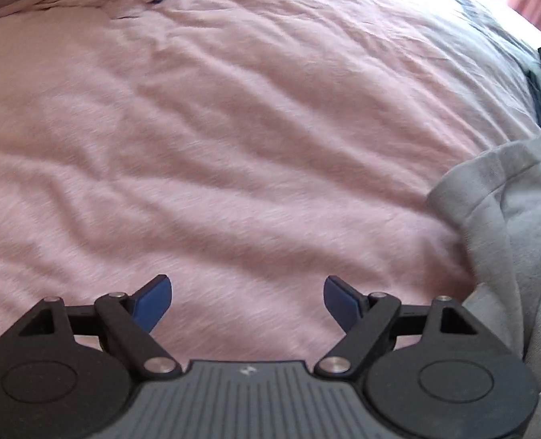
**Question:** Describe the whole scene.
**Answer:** A black two-fingered gripper is held over a wrinkled pink cloth that fills most of the view. Folded grey fabric lies along the right side, and paler fabric and a few dark bits show near the top edge. Nothing is held between the gripper's fingers.

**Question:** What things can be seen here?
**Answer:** A wrinkled pink cloth, some grey fabric on the right, and a black gripper with blue-grey fingertips.

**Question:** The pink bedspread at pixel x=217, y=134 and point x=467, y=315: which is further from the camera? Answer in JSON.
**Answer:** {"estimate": "pink bedspread at pixel x=217, y=134"}

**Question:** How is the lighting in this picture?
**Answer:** Soft and fairly even.

